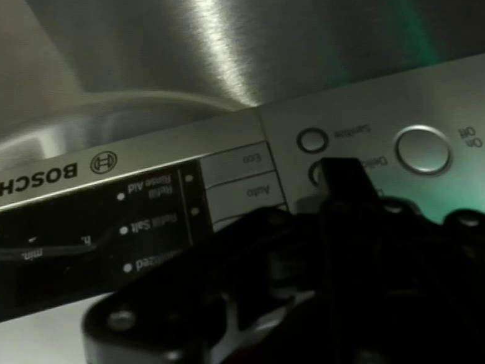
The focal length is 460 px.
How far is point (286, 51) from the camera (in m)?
0.250
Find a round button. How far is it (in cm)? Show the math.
Location: (423, 151)
Edge pixels: (394, 150), (450, 150)
Apparent size = 450 − 394 = 56 px
Physical size ≈ 2.2 cm
Depth = focal length × physical size / apparent size = 460 × 2.2 / 56 = 18.1 cm
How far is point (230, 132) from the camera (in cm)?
19.6
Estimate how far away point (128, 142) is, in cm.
19.9
